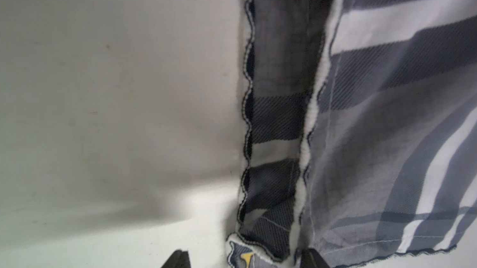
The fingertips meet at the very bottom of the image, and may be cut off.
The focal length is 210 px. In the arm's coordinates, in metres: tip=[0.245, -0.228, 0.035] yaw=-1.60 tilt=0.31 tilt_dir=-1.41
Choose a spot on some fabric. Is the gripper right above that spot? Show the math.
Fabric: at (400, 62)
Spot straight below the gripper: (234, 219)
Offset right in the picture ≈ 0.070 m
Offset up in the picture ≈ 0.076 m
Picture right, in the arm's axes = (cos(yaw), sin(yaw)) = (cos(-1.60), sin(-1.60)) = (-0.029, -1.000)
Picture up, in the arm's axes = (-sin(yaw), cos(yaw)) = (1.000, -0.029)
Move = offset right * picture right + offset up * picture up = 0.070 * (-0.029, -1.000) + 0.076 * (1.000, -0.029) = (0.074, -0.072) m
Target = tip + move = (0.245, -0.228) + (0.074, -0.072) = (0.319, -0.300) m
Distance to move = sqrt(0.074^2 + (-0.072)^2) = 0.103 m
Lined up (within 0.02 m)? 0.103 >= 0.02, so no
